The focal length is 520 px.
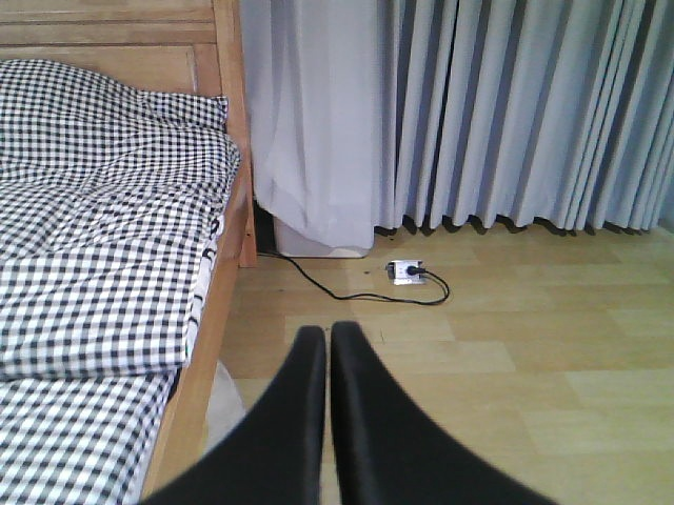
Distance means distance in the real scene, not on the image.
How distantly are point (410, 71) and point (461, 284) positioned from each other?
72.3 cm

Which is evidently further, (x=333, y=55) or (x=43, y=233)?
(x=333, y=55)

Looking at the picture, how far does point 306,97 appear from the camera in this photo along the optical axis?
1.529 m

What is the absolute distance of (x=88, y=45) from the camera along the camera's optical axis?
1373 mm

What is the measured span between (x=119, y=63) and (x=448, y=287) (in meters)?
1.196

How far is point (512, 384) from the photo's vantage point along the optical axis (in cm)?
136.8

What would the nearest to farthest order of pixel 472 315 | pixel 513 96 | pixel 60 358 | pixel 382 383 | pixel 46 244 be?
pixel 382 383
pixel 60 358
pixel 46 244
pixel 472 315
pixel 513 96

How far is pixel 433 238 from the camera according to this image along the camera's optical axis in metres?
2.006

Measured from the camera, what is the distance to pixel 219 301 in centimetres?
125.6

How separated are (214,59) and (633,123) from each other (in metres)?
1.433

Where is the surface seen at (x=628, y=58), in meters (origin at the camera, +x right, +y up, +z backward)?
(0.983, 0.563, -1.714)

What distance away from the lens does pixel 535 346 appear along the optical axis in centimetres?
149.6

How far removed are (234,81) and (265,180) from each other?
1.081 ft

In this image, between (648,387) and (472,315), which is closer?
(648,387)

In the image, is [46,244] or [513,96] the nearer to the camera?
[46,244]

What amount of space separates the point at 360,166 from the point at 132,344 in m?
1.039

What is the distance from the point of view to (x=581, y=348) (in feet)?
4.881

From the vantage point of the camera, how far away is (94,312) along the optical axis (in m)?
0.741

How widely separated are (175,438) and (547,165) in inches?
63.22

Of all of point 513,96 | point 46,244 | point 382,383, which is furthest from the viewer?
point 513,96

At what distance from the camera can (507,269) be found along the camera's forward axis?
1.828m

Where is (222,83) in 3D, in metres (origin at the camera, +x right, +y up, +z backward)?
(-0.282, 0.404, -1.433)

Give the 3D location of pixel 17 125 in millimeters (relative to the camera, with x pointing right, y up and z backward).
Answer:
(-709, 243, -1211)
